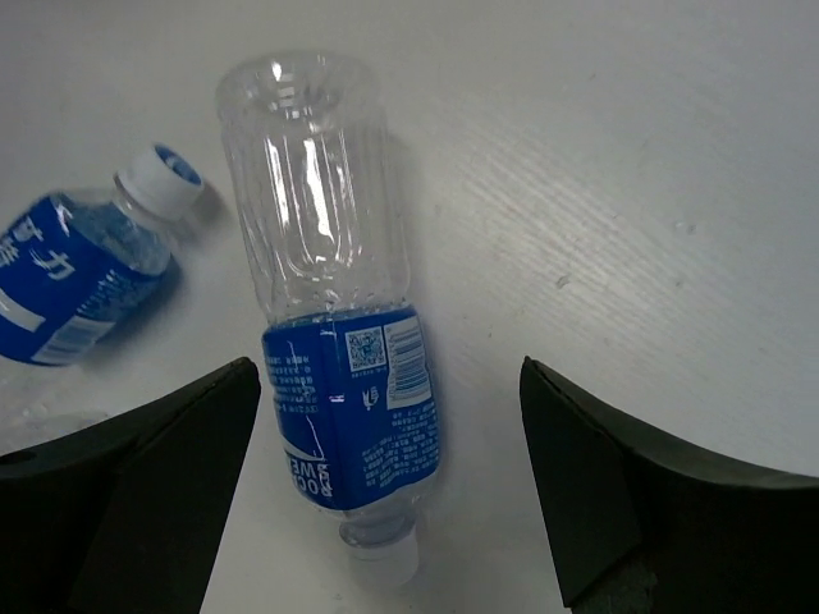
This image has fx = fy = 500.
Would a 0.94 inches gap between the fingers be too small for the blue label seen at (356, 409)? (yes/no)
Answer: yes
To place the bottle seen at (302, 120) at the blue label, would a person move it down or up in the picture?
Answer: down
